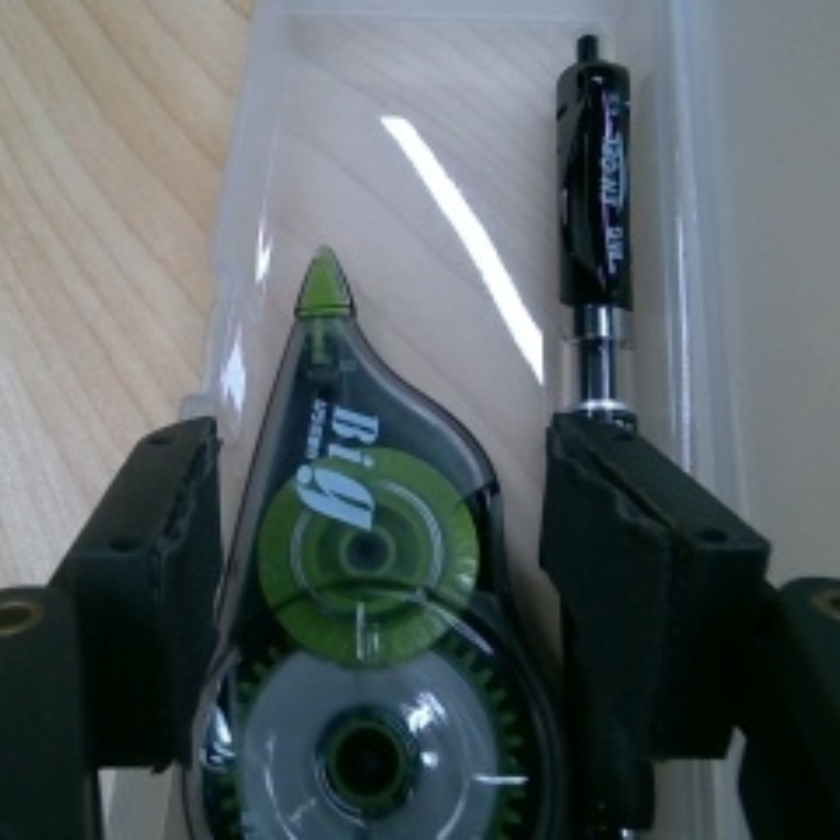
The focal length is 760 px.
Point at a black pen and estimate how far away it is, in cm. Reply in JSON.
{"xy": [593, 110], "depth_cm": 13.0}
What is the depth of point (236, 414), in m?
0.12
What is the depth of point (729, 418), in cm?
11.5
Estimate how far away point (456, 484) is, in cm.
8.9
